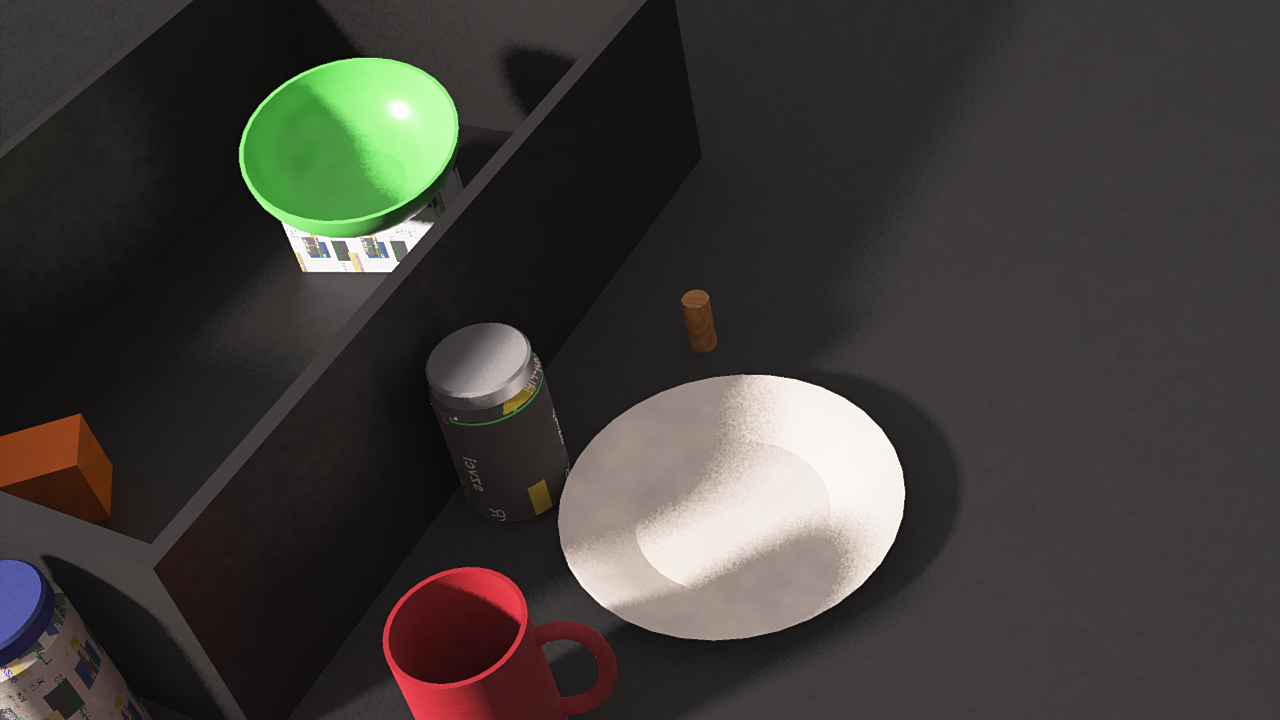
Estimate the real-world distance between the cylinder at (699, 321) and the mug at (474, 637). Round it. 30 cm
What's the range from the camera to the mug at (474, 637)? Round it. 83 cm
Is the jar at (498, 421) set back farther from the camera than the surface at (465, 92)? No
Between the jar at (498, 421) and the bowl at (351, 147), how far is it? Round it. 35 cm
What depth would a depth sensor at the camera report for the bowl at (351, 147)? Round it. 115 cm
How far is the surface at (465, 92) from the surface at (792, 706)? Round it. 67 cm
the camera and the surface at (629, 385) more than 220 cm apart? No
